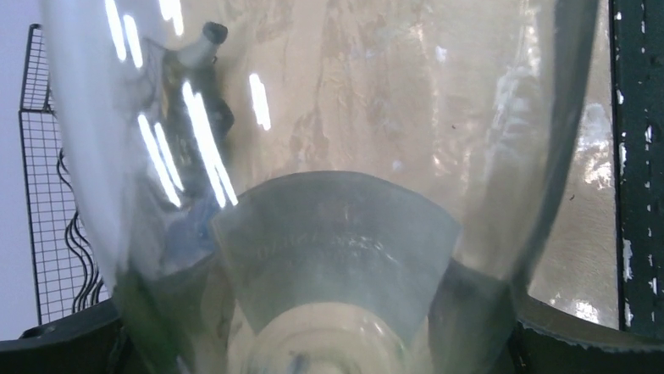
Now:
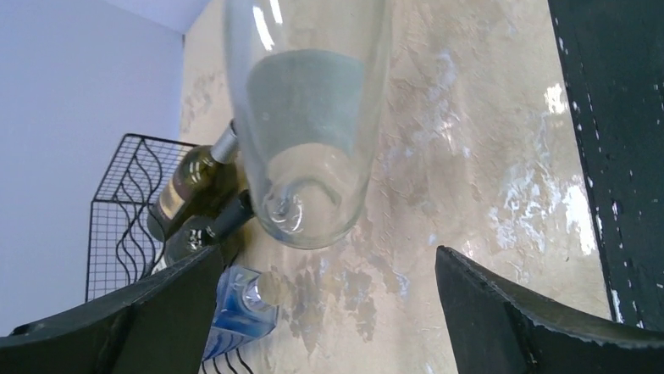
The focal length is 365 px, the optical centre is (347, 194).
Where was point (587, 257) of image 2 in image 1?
[599, 197]
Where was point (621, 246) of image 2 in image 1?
[647, 185]
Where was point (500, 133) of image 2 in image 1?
[504, 26]
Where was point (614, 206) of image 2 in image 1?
[648, 131]
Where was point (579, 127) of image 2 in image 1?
[617, 17]
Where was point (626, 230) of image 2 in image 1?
[658, 166]
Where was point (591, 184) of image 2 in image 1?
[620, 100]
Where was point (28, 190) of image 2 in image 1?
out of view
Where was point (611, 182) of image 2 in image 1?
[649, 99]
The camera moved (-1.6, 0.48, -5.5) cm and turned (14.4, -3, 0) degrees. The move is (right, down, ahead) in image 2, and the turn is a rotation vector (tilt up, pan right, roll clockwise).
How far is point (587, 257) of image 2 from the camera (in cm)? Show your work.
Same point in image 1: (599, 197)
Lens distortion: small
With the camera's turn undone = (599, 197) rotated by (-14.4, 3, 0) degrees = (638, 293)
Shift in x = 638 − 587 = 51 px
Pixels from centre = 638 − 347 = 291 px
Depth = (focal length × move right − pixels from centre × move ahead) ÷ shift = (365 × (-1.6) − 291 × (-5.5)) ÷ 51 = (-584 − (-1600.5)) ÷ 51 = 1016.5 ÷ 51 = 19.9 cm
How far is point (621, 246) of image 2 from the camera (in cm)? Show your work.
Same point in image 1: (647, 185)
Lens distortion: small
With the camera's turn undone = (647, 185) rotated by (-14.4, 3, 0) degrees = (689, 280)
Shift in x = 689 − 621 = 68 px
Pixels from centre = 689 − 347 = 342 px
Depth = (focal length × move right − pixels from centre × move ahead) ÷ shift = (365 × (-1.6) − 342 × (-5.5)) ÷ 68 = (-584 − (-1881)) ÷ 68 = 1297 ÷ 68 = 19.1 cm
